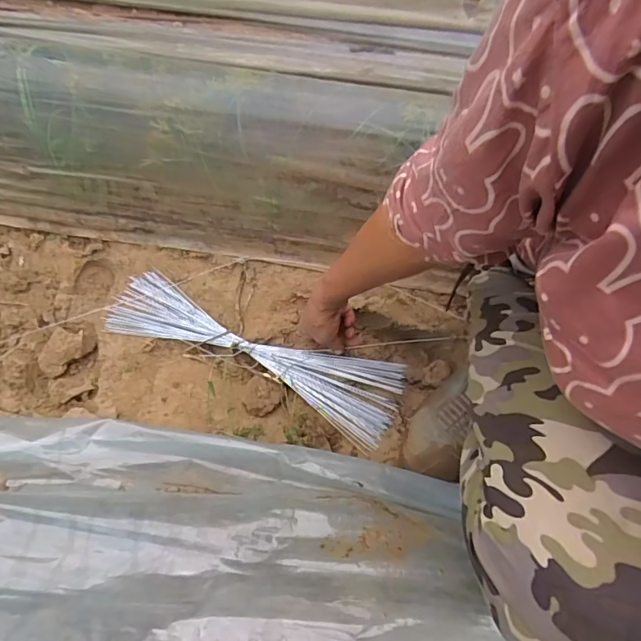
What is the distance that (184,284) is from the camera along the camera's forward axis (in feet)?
2.404

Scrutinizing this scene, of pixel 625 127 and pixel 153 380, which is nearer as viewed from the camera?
pixel 625 127

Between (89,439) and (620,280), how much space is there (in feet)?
1.750

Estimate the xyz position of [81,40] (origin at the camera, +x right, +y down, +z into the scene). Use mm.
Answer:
(-332, -389, 656)

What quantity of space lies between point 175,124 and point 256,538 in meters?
0.509

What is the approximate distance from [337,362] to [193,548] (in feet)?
1.037

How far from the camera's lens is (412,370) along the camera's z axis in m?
0.733

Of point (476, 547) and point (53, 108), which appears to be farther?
point (53, 108)

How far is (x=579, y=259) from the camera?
0.218 metres

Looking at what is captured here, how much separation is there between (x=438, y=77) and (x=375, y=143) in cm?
13.0

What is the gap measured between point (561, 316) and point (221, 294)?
0.567 m

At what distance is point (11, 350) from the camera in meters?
0.705

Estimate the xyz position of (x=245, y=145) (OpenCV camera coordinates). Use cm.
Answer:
(-9.9, -23.0, 62.1)

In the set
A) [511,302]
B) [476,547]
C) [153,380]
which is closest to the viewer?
[476,547]

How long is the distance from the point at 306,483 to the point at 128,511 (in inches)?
7.83

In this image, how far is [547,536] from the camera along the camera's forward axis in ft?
0.961

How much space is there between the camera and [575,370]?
270 millimetres

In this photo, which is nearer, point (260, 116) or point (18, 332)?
point (260, 116)

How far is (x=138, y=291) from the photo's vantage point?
72.3cm

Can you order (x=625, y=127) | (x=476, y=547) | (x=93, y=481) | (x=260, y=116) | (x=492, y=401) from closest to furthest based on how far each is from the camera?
(x=625, y=127), (x=476, y=547), (x=492, y=401), (x=93, y=481), (x=260, y=116)

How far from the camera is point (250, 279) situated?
0.741 m

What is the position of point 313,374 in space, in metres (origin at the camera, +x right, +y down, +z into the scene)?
(-0.010, 0.075, 0.661)

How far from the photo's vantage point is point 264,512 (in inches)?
17.60
